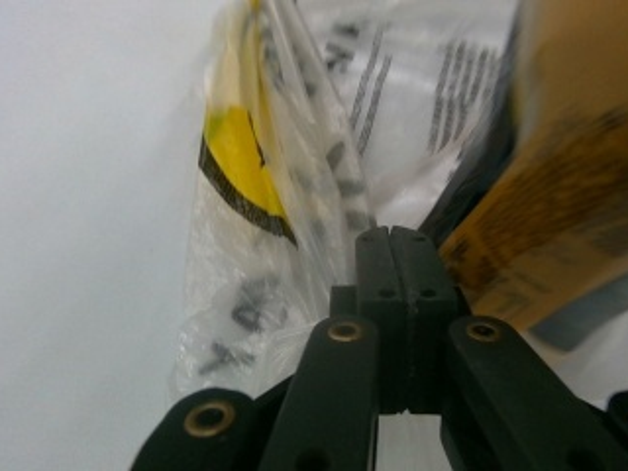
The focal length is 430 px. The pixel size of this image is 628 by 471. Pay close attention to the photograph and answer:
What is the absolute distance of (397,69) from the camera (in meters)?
0.190

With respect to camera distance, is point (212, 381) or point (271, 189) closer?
point (212, 381)

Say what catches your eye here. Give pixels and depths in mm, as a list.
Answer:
- printed bag (265, 197): 151 mm

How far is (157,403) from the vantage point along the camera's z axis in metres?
0.132

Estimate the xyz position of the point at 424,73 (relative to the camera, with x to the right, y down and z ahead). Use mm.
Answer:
(51, -74, 190)

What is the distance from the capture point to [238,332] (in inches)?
4.99

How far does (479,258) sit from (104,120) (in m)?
0.164

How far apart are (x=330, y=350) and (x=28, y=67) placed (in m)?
0.198

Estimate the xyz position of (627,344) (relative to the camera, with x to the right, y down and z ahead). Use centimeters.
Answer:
(11.0, 3.8, 14.0)

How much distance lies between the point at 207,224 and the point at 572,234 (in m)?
0.120

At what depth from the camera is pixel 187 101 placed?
0.613 feet

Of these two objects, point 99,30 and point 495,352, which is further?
point 99,30

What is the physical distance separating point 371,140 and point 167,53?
0.103m

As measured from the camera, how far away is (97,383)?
0.134m

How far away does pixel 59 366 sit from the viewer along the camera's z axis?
0.447 feet

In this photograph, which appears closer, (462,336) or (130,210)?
(462,336)

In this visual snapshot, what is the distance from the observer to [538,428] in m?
0.049

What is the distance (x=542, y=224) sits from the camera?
0.069 m
